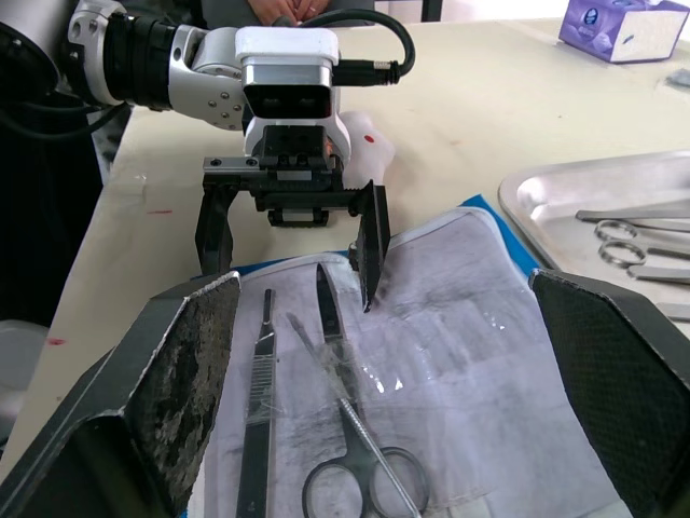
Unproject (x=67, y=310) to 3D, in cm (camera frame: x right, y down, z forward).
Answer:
(-15.4, 3.0, 22.9)

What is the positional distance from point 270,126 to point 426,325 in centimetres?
13.7

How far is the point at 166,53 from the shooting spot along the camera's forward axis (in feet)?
0.912

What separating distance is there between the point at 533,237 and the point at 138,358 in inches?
9.34

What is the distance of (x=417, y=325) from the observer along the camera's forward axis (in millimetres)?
204

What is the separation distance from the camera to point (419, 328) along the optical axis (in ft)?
0.665

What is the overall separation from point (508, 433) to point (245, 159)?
19.0 cm

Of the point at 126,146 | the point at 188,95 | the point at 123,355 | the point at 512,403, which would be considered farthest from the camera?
the point at 126,146

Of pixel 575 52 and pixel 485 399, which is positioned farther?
pixel 575 52

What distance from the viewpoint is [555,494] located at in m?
0.146

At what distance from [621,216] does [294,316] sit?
235mm

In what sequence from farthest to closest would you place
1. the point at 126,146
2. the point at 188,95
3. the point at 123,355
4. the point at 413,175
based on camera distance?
the point at 126,146, the point at 413,175, the point at 188,95, the point at 123,355

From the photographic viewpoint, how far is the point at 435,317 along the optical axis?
0.677ft

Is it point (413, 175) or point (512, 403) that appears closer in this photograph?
point (512, 403)

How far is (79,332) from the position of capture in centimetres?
21.7

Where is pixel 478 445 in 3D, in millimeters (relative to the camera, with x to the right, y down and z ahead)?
(51, 73, 160)

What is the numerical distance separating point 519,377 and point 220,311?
5.58 inches

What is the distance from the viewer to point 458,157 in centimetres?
35.2

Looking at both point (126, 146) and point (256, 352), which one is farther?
point (126, 146)

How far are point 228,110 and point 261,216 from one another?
82 millimetres

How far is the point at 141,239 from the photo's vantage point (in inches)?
10.85

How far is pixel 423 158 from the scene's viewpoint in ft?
1.147

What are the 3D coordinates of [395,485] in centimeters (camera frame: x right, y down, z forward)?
(1.8, 8.4, 15.3)
